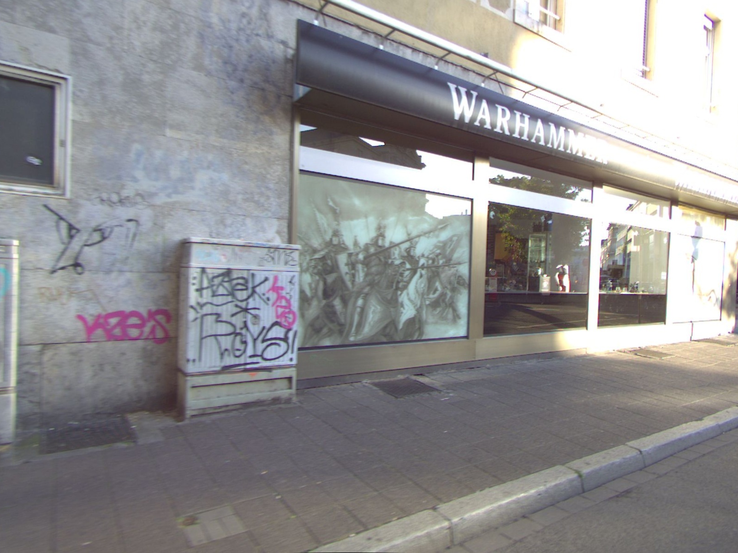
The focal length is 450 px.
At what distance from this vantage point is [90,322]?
390 cm

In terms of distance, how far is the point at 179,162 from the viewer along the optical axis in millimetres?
4279

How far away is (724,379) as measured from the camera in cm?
685

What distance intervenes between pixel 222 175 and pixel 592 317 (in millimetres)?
6968

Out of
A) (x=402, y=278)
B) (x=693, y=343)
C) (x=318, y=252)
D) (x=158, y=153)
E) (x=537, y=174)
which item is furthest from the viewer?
(x=693, y=343)

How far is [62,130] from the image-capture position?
12.3ft

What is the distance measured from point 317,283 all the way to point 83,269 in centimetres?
234

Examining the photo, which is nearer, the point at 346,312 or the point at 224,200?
the point at 224,200

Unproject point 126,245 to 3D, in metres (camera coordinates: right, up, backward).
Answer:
(-2.22, 0.27, -4.06)

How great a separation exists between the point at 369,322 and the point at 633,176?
19.3ft

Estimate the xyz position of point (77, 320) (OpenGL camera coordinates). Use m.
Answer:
(-2.52, -0.37, -3.82)

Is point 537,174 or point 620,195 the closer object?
point 537,174

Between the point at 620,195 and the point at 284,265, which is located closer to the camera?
the point at 284,265

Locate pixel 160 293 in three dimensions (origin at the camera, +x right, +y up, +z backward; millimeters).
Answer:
(-1983, -157, -4243)

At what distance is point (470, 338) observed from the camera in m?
6.78

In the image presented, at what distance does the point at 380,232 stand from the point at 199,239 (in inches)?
94.1

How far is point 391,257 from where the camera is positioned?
5883mm

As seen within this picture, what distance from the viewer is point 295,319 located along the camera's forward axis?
16.4 feet

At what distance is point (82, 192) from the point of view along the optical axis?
12.5 feet

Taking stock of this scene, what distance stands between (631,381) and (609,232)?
12591mm

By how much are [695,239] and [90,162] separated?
12861mm

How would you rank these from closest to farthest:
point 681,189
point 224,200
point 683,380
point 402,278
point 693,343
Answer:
point 224,200 → point 402,278 → point 683,380 → point 681,189 → point 693,343

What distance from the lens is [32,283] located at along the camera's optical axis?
12.0ft
